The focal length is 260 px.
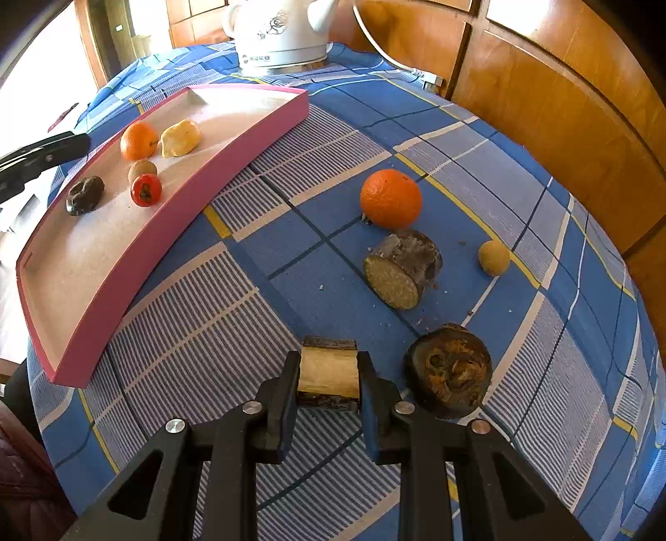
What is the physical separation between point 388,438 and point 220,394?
86 millimetres

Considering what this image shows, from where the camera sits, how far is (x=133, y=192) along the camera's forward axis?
0.137 metres

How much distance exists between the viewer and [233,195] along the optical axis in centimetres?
16.6

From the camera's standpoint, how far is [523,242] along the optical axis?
6.59 inches

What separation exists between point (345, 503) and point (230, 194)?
205 mm

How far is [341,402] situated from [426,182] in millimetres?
177

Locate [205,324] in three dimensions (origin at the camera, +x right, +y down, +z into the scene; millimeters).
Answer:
(-67, 18, 128)

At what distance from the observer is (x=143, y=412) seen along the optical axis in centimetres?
10.3

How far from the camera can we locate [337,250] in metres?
0.154

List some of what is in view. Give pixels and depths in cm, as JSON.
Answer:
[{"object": "wood block", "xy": [330, 369], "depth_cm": 10.3}, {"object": "dark round fruit", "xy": [450, 371], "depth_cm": 10.5}, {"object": "small yellow ball fruit", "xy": [493, 258], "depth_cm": 14.5}]

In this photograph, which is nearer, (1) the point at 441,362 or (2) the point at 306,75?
(1) the point at 441,362

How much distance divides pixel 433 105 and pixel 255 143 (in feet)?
0.828

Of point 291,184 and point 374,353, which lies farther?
point 291,184

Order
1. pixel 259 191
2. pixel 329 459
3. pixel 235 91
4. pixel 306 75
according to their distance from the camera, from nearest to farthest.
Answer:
pixel 329 459
pixel 259 191
pixel 235 91
pixel 306 75

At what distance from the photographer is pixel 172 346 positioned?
0.121 m

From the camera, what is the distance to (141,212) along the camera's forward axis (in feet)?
0.510

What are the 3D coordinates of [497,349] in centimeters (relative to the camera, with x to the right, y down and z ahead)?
(10.7, 3.7, 13.3)

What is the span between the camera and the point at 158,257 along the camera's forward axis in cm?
13.6
